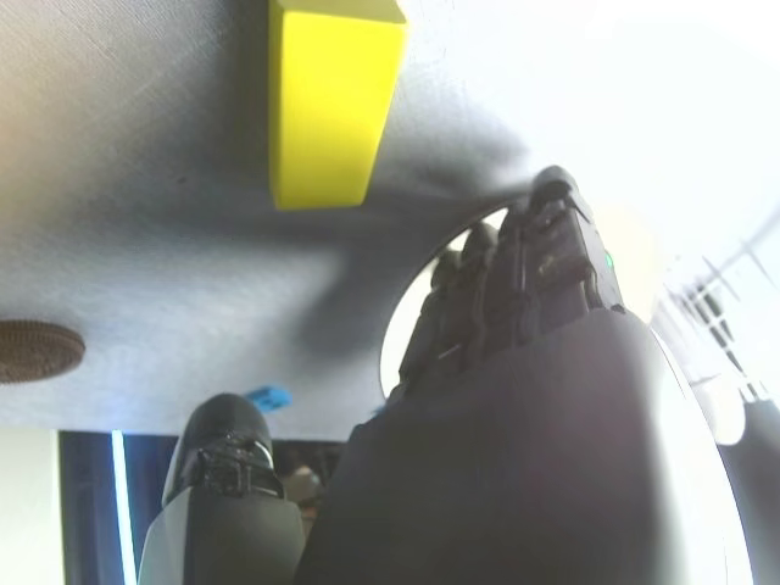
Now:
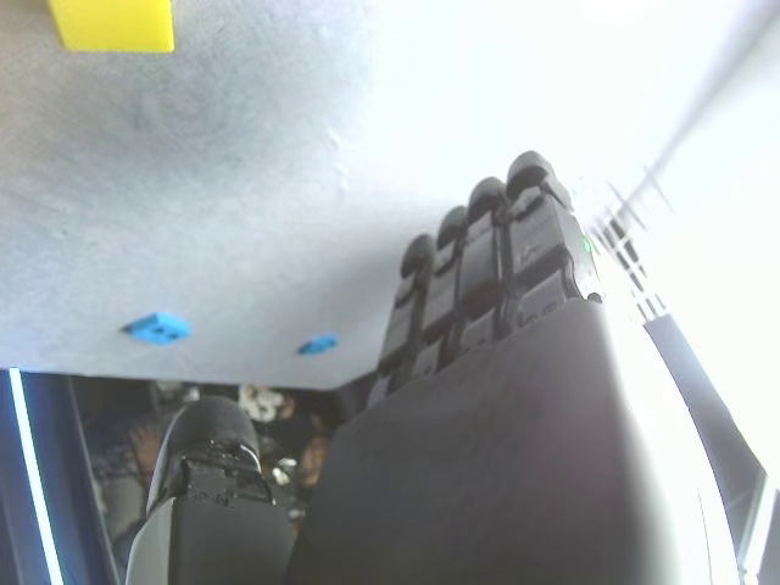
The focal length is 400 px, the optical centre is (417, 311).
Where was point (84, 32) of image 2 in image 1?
[297, 192]
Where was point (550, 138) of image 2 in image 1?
[654, 224]
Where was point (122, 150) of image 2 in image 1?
[285, 265]
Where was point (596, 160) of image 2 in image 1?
[694, 237]
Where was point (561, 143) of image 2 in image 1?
[664, 226]
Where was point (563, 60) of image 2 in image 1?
[682, 160]
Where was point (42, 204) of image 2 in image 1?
[207, 308]
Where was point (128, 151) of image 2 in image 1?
[289, 266]
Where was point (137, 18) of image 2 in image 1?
[342, 179]
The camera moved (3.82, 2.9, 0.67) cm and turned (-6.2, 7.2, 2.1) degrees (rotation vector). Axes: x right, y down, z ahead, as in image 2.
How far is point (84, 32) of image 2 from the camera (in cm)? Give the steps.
In image 1: (297, 192)
Lens distortion: too large to triangulate
Estimated depth ≈ 10.7 cm
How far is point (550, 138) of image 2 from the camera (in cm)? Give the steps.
In image 1: (654, 224)
Lens distortion: small
Without the rotation = (654, 224) rotated by (6.2, -7.2, -2.1) degrees = (592, 177)
Parallax in x = 592 − 550 = 42 px
Pixels from centre = 592 − 417 = 175 px
Depth = (focal length × move right − pixels from centre × move ahead) / parallax = (400 × 3.82 − 175 × 0.67) / 42 = (1528 − 117.25) / 42 = 1410.75 / 42 = 33.6 cm
